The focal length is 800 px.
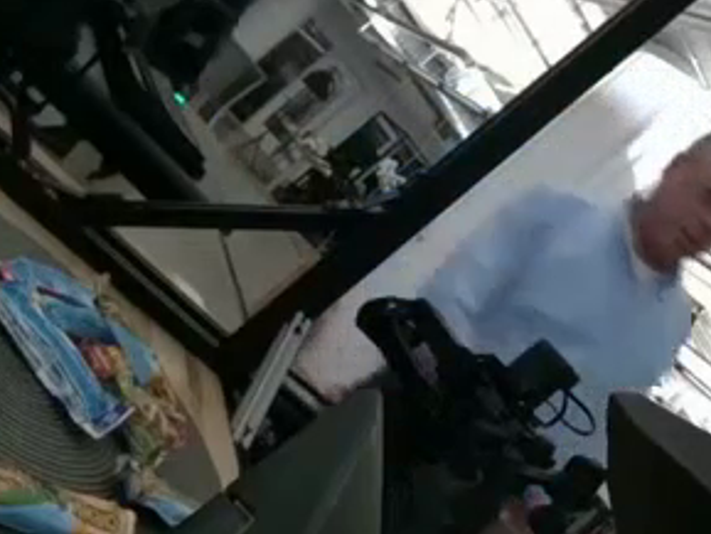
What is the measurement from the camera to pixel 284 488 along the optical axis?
76mm

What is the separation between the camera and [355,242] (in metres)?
0.809

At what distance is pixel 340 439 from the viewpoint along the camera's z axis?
8.8 centimetres

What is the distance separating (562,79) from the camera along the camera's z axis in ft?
2.683

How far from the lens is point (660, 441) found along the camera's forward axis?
0.275 feet

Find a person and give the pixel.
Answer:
(613,303)

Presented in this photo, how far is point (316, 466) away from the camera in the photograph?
80 mm
